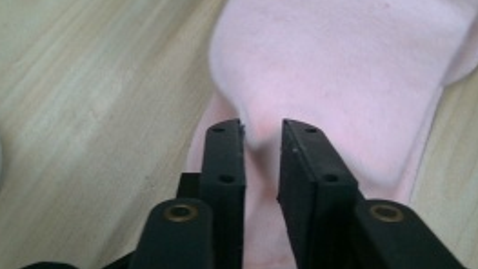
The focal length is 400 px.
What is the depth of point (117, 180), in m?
0.14
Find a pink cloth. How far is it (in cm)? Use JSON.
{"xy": [353, 28], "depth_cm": 13.8}
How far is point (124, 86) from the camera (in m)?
0.15
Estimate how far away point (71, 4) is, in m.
0.15
